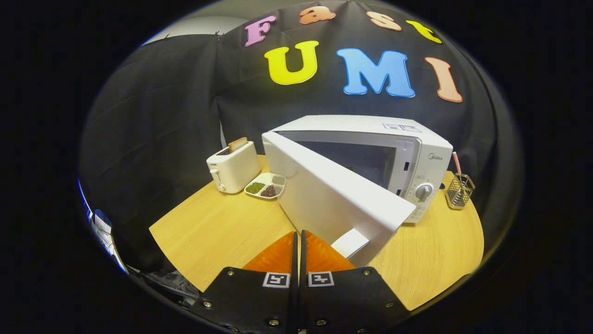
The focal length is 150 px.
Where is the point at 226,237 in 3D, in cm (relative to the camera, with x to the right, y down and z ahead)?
(-19.8, 19.8, 33.6)

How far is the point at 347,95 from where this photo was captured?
57.6 centimetres

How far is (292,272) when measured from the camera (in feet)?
0.245

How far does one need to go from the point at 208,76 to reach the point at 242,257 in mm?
1176

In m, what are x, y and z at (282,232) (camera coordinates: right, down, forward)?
(-0.045, 0.167, 0.347)

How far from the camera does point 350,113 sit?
617mm

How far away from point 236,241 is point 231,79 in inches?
39.90

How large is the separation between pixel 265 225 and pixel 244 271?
329 mm

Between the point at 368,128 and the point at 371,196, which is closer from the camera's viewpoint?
the point at 371,196

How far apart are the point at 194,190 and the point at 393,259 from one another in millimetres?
1078

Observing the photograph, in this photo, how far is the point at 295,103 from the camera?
69.3 centimetres

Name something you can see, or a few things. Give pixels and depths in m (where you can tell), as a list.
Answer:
- toaster (233, 168): 0.501 m
- divided plate (266, 185): 0.550 m
- microwave door (333, 195)

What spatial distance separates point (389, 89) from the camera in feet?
1.545

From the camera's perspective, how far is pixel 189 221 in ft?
1.283

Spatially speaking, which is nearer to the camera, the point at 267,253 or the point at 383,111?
the point at 267,253

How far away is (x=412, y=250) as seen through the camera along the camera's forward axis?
22.4cm

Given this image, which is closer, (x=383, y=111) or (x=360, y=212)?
(x=360, y=212)

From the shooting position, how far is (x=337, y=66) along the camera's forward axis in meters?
0.509
